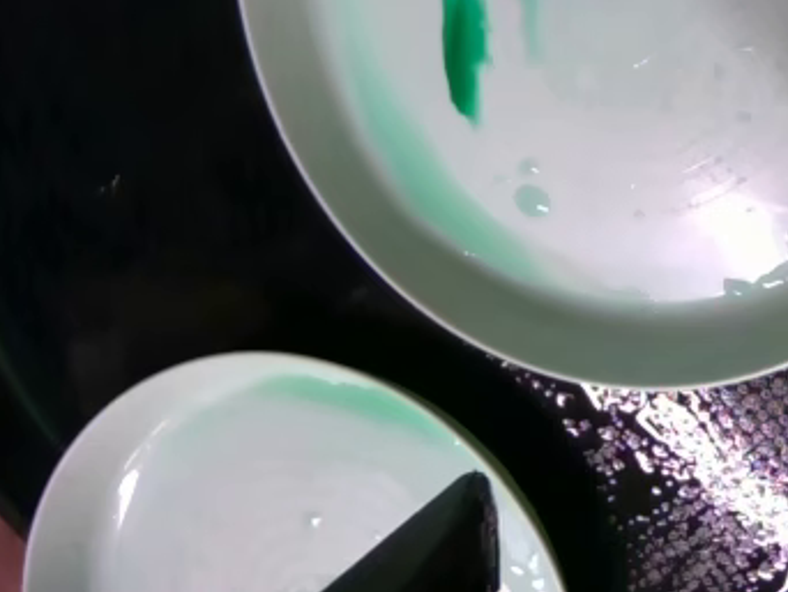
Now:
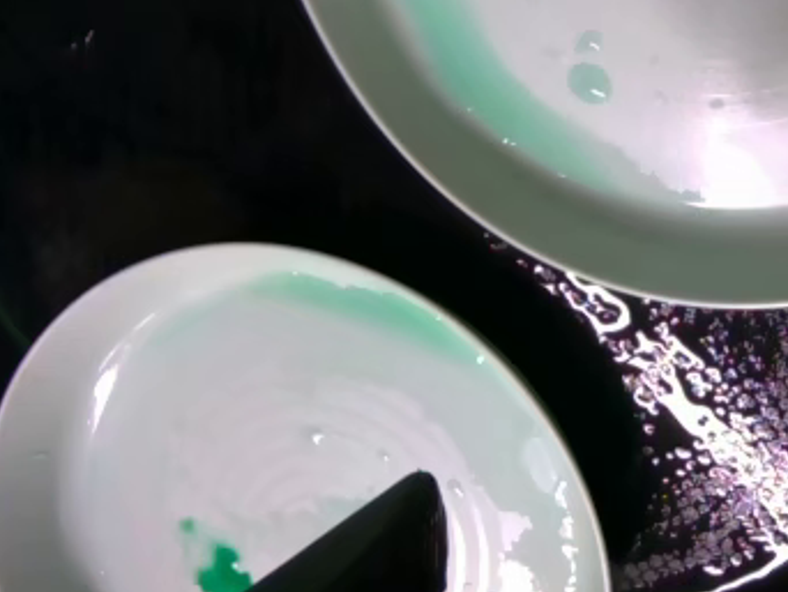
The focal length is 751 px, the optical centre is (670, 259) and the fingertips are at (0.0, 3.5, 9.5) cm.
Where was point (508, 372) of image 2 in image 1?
[480, 453]
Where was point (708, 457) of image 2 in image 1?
[665, 522]
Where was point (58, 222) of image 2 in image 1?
[90, 339]
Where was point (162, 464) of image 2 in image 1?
[180, 553]
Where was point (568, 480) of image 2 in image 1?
[539, 552]
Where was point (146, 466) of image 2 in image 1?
[166, 555]
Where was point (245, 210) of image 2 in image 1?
[251, 323]
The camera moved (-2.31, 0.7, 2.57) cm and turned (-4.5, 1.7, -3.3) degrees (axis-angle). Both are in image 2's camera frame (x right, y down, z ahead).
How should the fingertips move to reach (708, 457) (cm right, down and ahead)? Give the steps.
Same point in image 1: (665, 522)
Lens distortion: small
With the camera's turn undone = (665, 522) rotated by (4.5, -1.7, 3.3) degrees = (630, 456)
Disparity in x = 630 - 708 = -78 px
Pixels from centre = 630 - 670 = -40 px
Depth = (focal length · move right - pixels from centre · move ahead) / disparity = (751 · (-2.31) - (-40) · 2.57) / (-78) = (-1734.81 - (-102.8)) / (-78) = -1632.01 / (-78) = 20.9 cm
Right of the camera = (x - centre x) · depth / focal length = (708 - 670) · 20.9 / 751 = 1.1 cm
Down from the camera = (y - centre y) · depth / focal length = (457 - 259) · 20.9 / 751 = 5.5 cm
Offset = (right, down, depth) - fingertips = (1.1, 5.5, 20.9) - (0.0, 3.5, 9.5) = (1.1, 2.0, 11.4) cm
Between the fingers? no
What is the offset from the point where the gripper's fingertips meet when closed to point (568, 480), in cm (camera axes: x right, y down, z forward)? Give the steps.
Same point in image 1: (539, 552)
Lens distortion: small
With the camera's turn undone = (539, 552) rotated by (4.5, -1.7, 3.3) degrees = (505, 479)
Disparity in x = 505 - 568 = -63 px
Pixels from centre = 505 - 670 = -165 px
Depth = (focal length · move right - pixels from centre · move ahead) / disparity = (751 · (-2.31) - (-165) · 2.57) / (-63) = (-1734.81 - (-424.05)) / (-63) = -1310.76 / (-63) = 20.8 cm
Right of the camera = (x - centre x) · depth / focal length = (568 - 670) · 20.8 / 751 = -2.8 cm
Down from the camera = (y - centre y) · depth / focal length = (480 - 259) · 20.8 / 751 = 6.1 cm
Offset = (right, down, depth) - fingertips = (-2.8, 6.1, 20.8) - (0.0, 3.5, 9.5) = (-2.8, 2.6, 11.3) cm
Between the fingers? no
